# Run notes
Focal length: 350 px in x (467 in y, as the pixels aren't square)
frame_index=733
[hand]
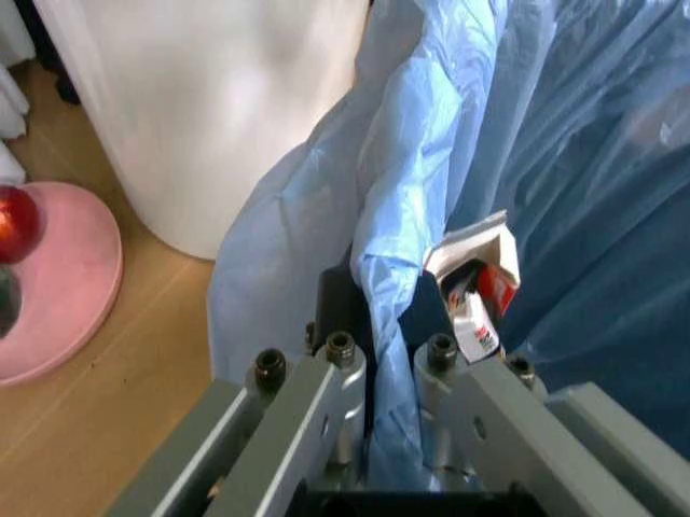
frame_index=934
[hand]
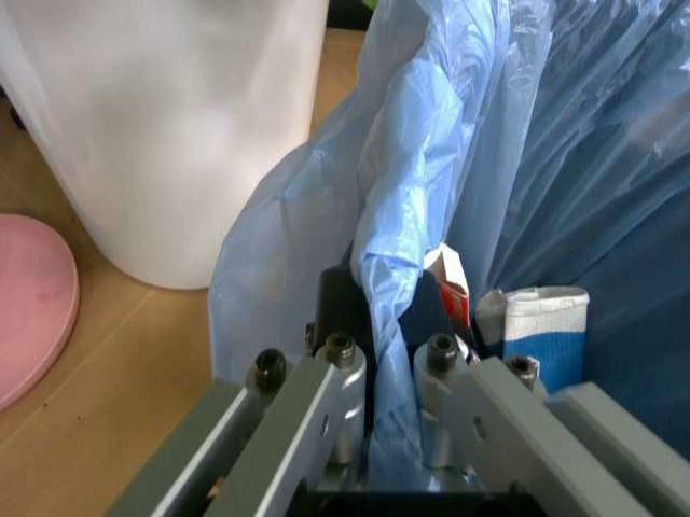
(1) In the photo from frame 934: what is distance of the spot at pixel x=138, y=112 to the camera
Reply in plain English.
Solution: Roughly 11.2 inches.
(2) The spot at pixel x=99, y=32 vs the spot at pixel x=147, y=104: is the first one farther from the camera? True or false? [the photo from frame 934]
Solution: false
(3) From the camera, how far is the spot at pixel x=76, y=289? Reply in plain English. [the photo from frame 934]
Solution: The camera is 17.2 inches from the spot at pixel x=76, y=289.
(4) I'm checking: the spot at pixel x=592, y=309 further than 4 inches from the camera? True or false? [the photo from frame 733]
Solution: true
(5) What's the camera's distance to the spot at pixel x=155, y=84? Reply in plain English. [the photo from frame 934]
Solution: Estimated at 10.7 inches.
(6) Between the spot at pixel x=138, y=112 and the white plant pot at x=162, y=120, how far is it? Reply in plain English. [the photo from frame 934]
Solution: roughly 0.7 inches
